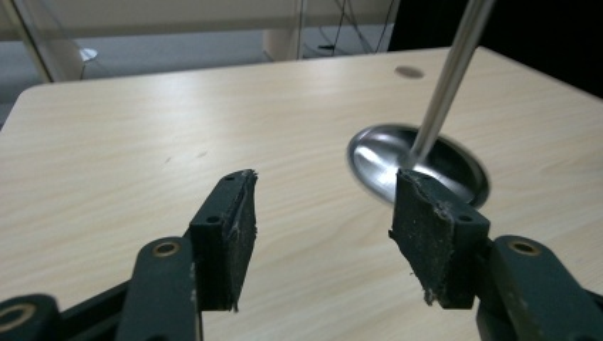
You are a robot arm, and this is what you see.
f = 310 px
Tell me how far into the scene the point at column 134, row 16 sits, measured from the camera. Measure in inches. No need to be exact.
52 inches
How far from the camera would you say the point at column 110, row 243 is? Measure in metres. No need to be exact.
0.23 metres
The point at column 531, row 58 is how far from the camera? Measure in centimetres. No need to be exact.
101 centimetres
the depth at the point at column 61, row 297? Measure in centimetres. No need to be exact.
19 centimetres
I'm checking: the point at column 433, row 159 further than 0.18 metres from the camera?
yes
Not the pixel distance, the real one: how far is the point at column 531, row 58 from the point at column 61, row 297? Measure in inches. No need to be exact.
51 inches
